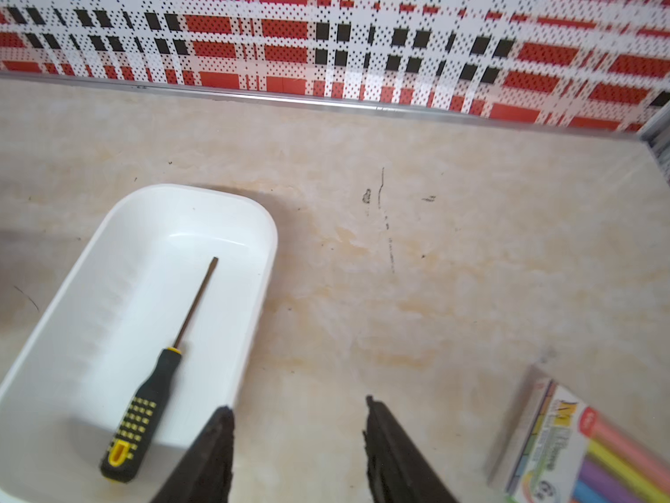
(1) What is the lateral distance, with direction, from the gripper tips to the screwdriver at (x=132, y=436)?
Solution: Left: 4.8 in
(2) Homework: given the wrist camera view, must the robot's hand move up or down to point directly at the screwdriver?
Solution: Down
